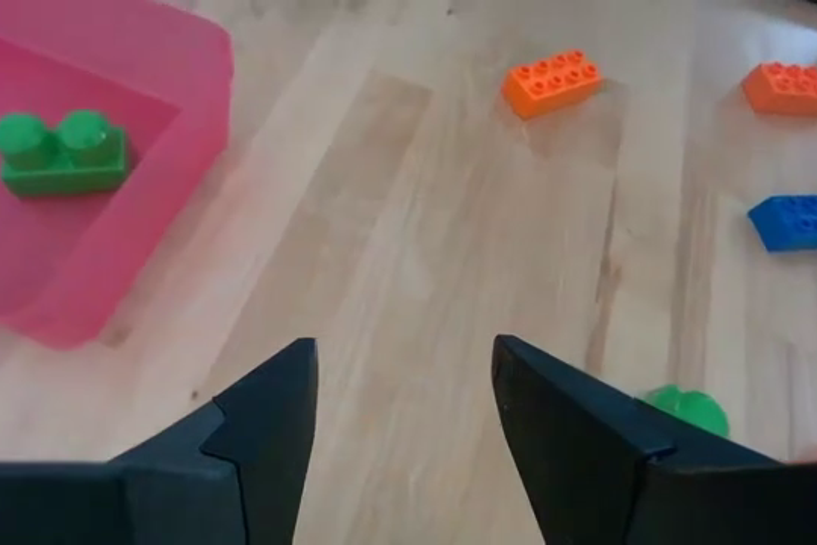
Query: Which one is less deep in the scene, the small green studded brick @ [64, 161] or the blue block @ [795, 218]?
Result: the small green studded brick
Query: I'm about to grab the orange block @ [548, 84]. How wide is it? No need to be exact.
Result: 4 centimetres
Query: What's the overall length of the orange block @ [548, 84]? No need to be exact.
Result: 7 centimetres
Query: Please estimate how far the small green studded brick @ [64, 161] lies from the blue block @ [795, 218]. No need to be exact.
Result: 45 centimetres
